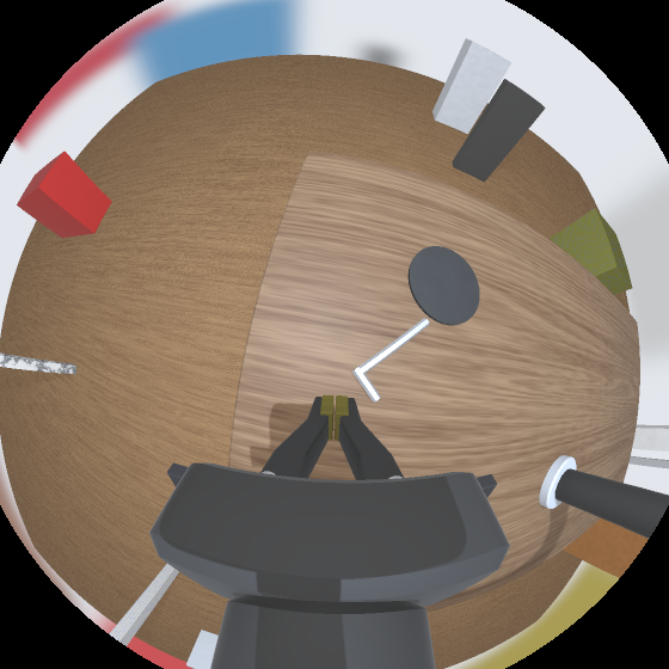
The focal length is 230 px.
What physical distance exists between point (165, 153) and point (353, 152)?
1563 millimetres

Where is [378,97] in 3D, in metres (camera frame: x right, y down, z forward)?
(0.444, -2.412, 1.467)

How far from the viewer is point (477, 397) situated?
0.694 ft

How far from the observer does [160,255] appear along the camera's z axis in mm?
1015

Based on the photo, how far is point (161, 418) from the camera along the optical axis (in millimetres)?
880

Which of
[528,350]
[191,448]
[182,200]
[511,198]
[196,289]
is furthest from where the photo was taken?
[511,198]

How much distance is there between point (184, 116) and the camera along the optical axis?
4.166ft

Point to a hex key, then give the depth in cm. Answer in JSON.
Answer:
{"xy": [384, 355], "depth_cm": 20.3}

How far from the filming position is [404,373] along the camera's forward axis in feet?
0.687

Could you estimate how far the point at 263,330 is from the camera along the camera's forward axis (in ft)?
0.674

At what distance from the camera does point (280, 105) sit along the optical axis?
132.5cm

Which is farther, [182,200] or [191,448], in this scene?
[182,200]

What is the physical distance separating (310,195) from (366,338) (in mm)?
175

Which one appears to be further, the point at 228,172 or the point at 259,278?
the point at 228,172

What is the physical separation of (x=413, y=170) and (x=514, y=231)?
141.0cm

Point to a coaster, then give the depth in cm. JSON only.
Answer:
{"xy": [443, 286], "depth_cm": 22.4}

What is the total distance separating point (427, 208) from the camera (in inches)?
9.70

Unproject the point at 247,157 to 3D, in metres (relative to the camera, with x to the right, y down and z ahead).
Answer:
(-0.580, -1.188, 1.174)

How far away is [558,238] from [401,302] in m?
2.262
